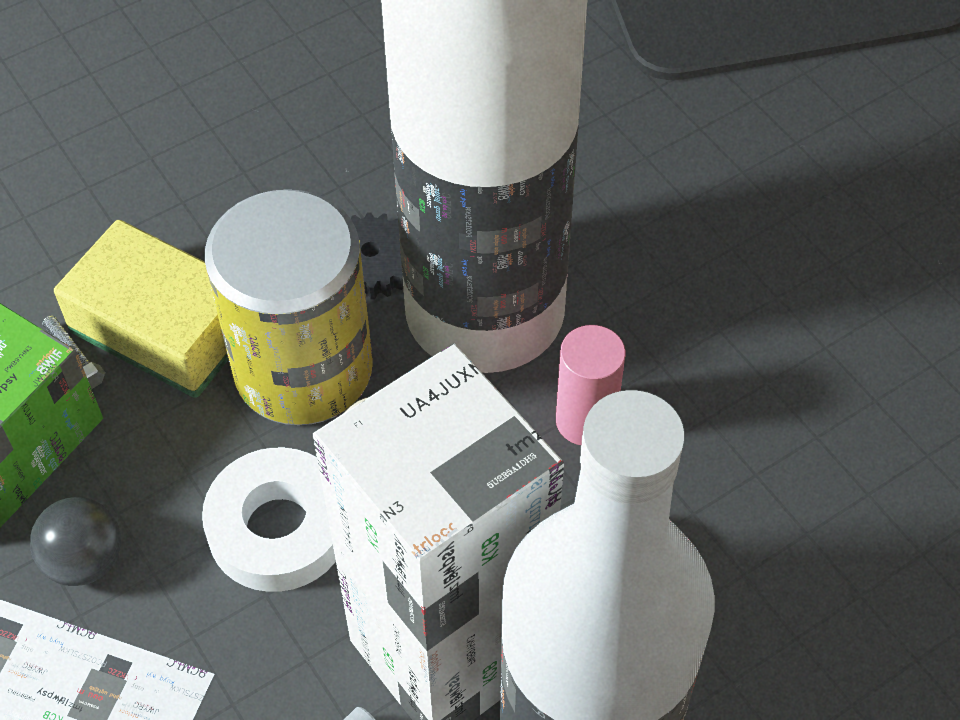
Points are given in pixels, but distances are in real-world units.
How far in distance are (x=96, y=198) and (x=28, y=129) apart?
0.071m

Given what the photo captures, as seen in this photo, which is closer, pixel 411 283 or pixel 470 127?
pixel 470 127

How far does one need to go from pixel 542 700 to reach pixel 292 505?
0.259 m

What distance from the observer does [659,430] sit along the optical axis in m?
0.467

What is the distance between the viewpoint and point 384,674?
72.6cm

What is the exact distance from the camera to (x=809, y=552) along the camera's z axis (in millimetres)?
777

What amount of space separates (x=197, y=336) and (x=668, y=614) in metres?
0.357

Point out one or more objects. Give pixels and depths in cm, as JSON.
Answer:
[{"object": "bolt", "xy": [90, 368], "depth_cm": 82.3}, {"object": "cylinder", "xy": [586, 376], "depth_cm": 75.7}]

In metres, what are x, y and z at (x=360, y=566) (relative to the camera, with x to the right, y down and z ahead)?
(-0.049, 0.085, 0.644)

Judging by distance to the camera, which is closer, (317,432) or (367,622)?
(317,432)

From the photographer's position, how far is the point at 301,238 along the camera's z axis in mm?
747

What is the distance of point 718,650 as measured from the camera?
2.457 feet

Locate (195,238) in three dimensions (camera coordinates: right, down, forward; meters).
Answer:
(-0.161, -0.069, 0.886)

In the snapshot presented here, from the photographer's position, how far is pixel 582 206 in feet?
2.946

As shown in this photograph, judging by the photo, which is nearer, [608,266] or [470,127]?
[470,127]

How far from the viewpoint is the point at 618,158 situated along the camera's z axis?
91.8 cm

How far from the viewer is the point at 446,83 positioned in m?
0.655

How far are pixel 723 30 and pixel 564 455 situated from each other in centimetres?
31.2
